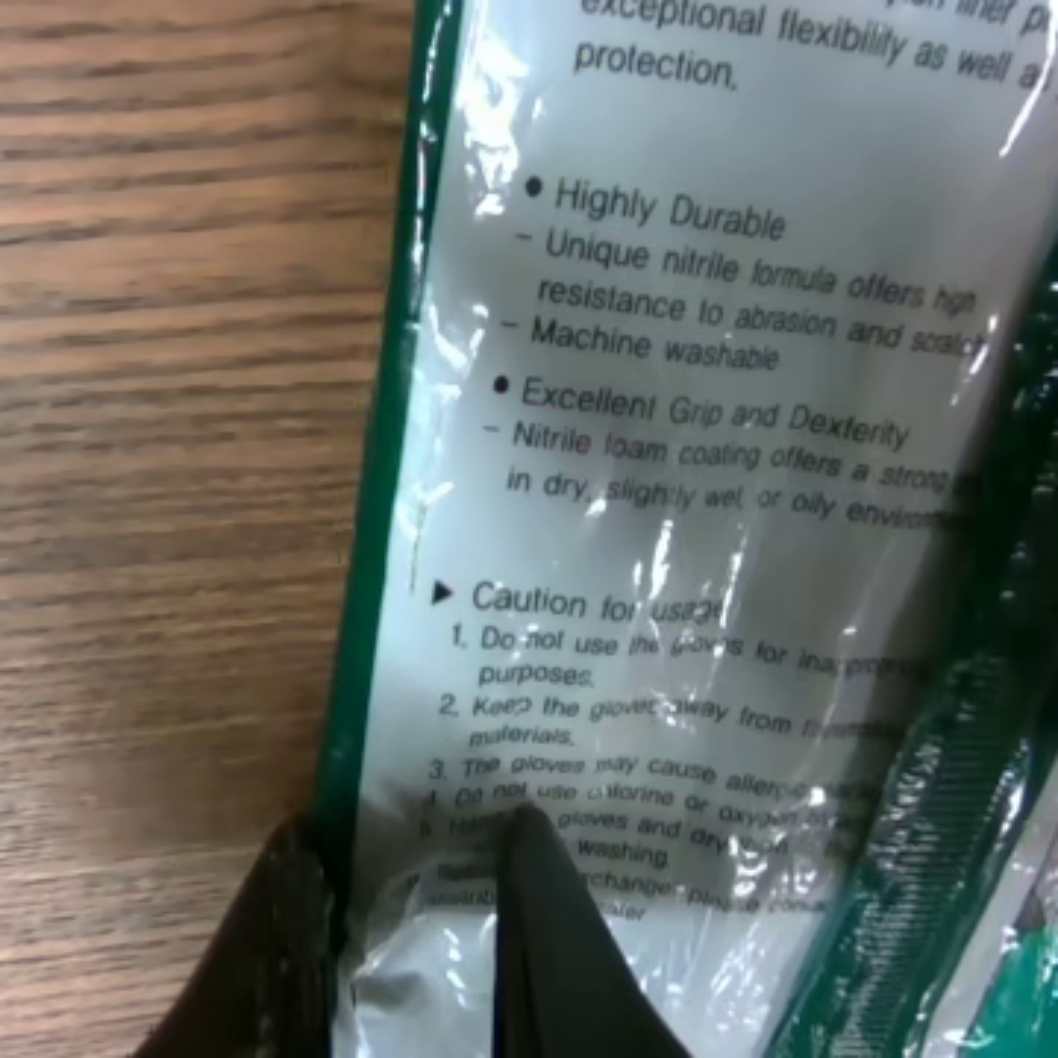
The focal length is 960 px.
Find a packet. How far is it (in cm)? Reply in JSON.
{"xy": [739, 189], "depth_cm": 8.0}
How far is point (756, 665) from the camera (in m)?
0.093
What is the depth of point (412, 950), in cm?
9.8
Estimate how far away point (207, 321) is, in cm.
8.2
